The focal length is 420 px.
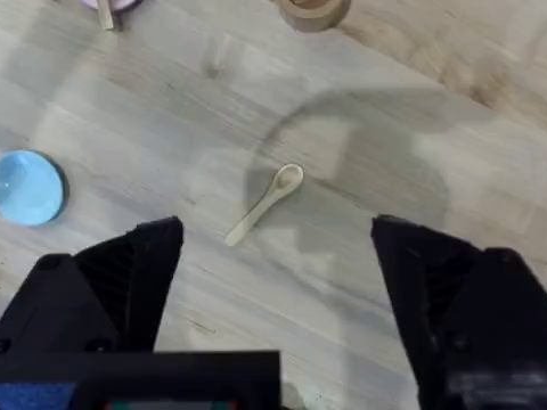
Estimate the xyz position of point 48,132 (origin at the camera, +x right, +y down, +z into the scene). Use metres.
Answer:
(-0.231, -0.074, 0.426)

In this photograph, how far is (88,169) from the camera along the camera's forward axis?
43.2cm

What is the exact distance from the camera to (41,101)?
1.377 feet

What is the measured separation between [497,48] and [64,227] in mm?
464

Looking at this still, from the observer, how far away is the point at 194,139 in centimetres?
41.6

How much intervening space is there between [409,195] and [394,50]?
0.138 metres

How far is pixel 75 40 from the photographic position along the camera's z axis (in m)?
0.403

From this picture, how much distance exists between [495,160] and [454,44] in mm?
115

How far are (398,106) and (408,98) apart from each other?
12mm

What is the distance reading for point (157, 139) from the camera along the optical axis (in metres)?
0.419

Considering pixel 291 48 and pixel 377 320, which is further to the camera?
pixel 377 320

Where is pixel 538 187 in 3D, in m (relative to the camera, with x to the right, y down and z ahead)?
(0.254, -0.017, 0.399)

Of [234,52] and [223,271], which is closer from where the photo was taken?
[234,52]

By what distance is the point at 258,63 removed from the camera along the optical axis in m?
0.395

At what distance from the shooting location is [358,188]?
413 mm

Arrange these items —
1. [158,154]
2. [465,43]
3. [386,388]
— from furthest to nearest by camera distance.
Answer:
[386,388]
[158,154]
[465,43]

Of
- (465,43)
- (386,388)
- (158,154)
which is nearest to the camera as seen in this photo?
(465,43)

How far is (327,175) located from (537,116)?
0.200 metres

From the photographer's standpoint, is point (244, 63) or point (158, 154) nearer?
point (244, 63)

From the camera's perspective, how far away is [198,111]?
40.9 cm

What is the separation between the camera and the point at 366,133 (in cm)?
40.1

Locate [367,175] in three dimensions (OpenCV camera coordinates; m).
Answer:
(0.093, -0.029, 0.410)

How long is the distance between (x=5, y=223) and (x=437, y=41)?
0.478m
